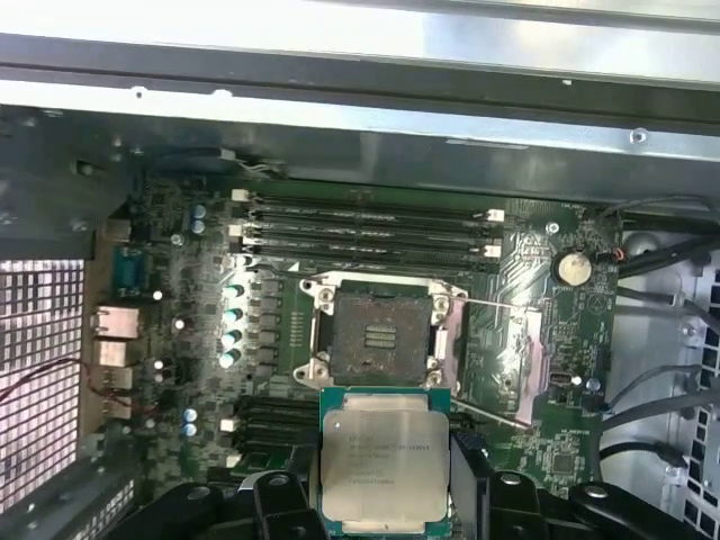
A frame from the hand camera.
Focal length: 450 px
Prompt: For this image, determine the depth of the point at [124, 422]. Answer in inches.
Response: Approximately 10.7 in.

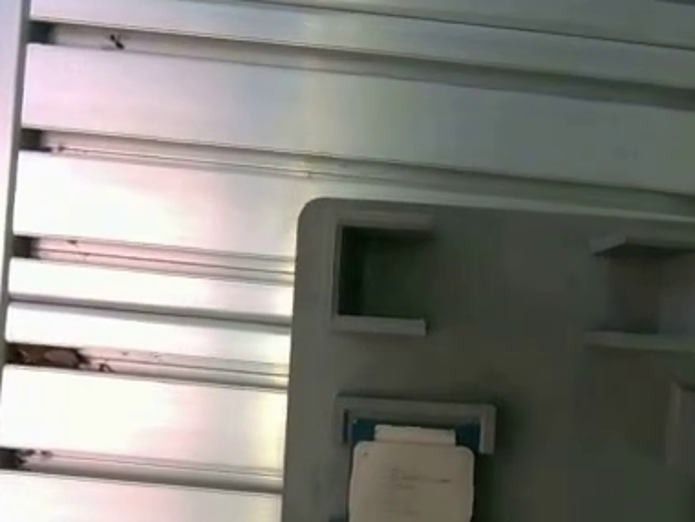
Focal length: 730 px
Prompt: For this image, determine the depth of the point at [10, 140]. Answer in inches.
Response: Approximately 11.2 in.

